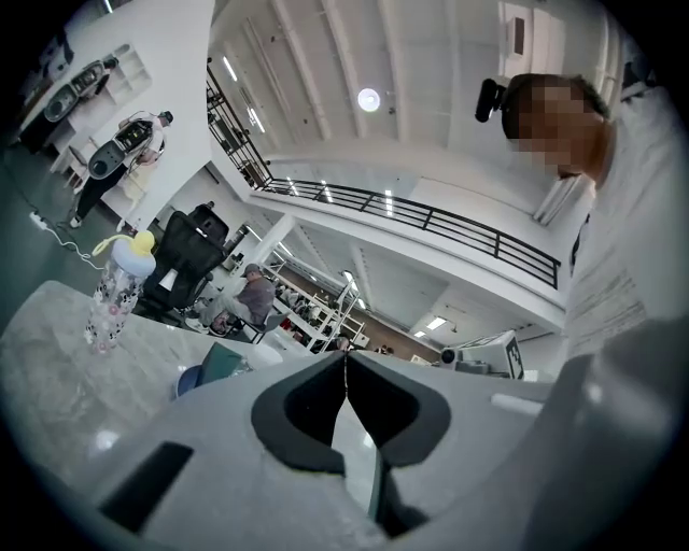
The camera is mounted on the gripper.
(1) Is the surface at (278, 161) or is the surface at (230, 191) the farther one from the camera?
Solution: surface at (278, 161)
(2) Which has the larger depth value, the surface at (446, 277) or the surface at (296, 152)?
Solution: surface at (296, 152)
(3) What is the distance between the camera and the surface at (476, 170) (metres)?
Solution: 2.9
